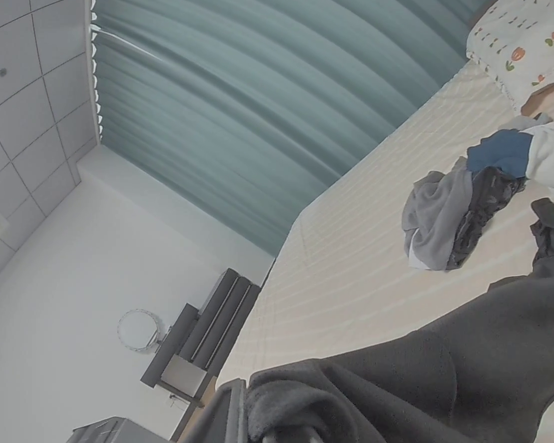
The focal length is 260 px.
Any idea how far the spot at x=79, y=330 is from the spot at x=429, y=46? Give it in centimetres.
396.9 cm
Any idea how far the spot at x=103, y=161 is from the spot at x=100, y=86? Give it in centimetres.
103.2 cm
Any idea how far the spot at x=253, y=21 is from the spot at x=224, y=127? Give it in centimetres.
92.2 cm
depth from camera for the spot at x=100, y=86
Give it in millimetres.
2223 mm
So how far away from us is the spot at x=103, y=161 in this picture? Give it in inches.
114.5 in
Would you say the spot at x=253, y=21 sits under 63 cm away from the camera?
no
